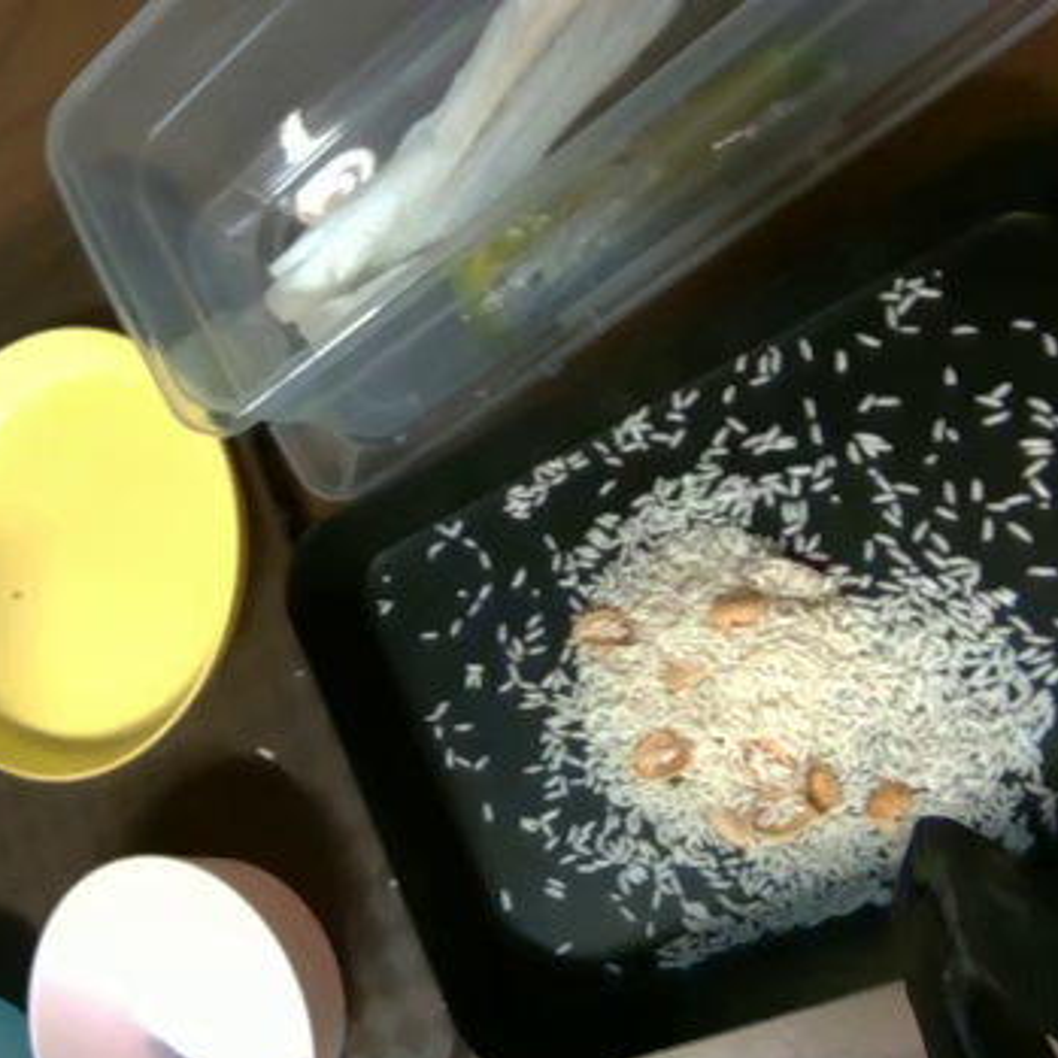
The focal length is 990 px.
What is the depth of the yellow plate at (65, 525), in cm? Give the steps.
Real size ≈ 18.5 cm
Edge pixels: (68, 331), (68, 777)
Apparent size = 777 - 331 = 446 px
Depth = focal length × real size / apparent size = 990 × 18.5 / 446 = 41.1 cm
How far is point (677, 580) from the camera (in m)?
0.31
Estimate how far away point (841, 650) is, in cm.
29.2
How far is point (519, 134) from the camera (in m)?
0.33
